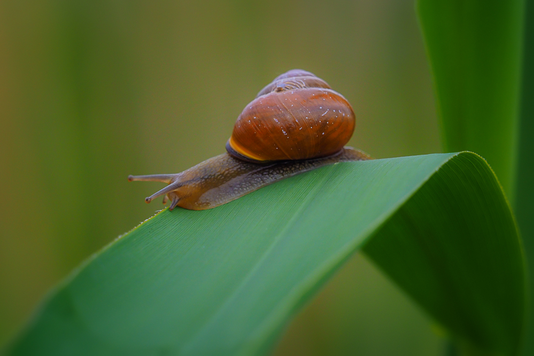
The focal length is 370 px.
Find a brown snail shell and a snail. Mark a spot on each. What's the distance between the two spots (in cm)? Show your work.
Brown snail shell: pixel (292, 121), depth ≈ 5.8 cm
Snail: pixel (269, 144), depth ≈ 5.9 cm
Difference in the image plane ≈ 0.5 cm
Depth difference = 5.9 − 5.8 = 0.1 cm
Straight-line distance = √(difference in the image plane² + depth difference²) = √(0.5² + 0.1²) = 0.5 cm
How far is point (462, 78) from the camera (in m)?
0.048
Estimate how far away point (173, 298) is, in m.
0.030
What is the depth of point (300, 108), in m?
0.058
